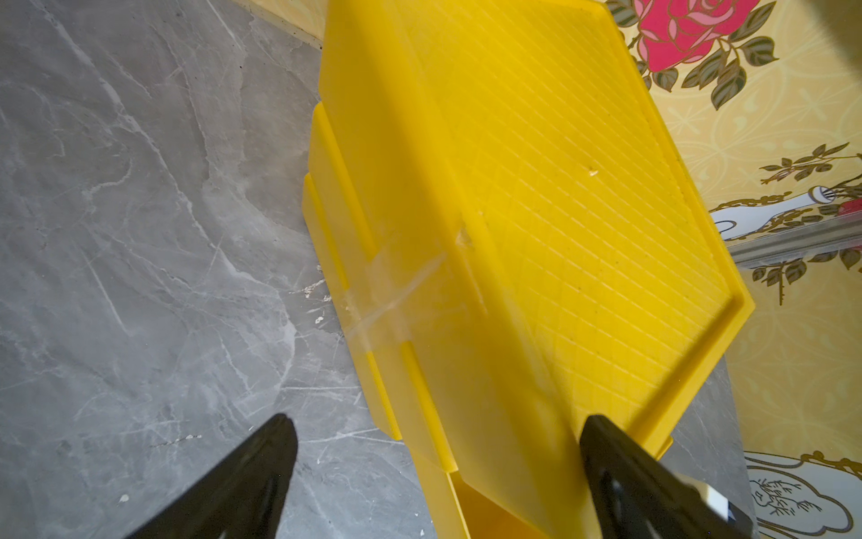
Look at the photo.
Question: Tell me how to nudge the arm so it's aiming right at the yellow plastic drawer at x=540, y=296. Report lengths in m. A rough figure will do.
Answer: 0.04 right, 0.03 up

Question: How far forward is the yellow plastic drawer at x=540, y=296, measured from the fingertips along where the gripper points (m)? A rough figure will do.
Answer: 0.03

